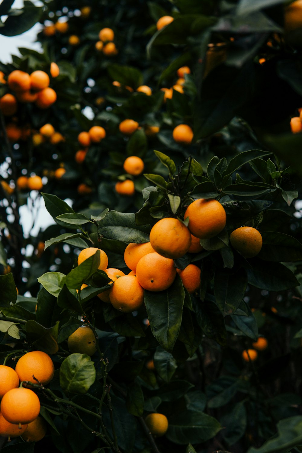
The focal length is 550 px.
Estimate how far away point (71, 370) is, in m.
0.859
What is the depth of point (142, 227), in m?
0.960
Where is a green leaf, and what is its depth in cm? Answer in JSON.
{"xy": [166, 313], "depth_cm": 87.3}
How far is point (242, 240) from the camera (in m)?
0.890
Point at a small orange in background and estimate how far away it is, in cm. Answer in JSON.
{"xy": [126, 294], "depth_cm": 89.6}
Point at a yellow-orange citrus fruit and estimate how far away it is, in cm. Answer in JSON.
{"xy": [170, 238], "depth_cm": 82.4}
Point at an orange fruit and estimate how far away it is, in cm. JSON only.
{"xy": [205, 218], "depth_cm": 82.6}
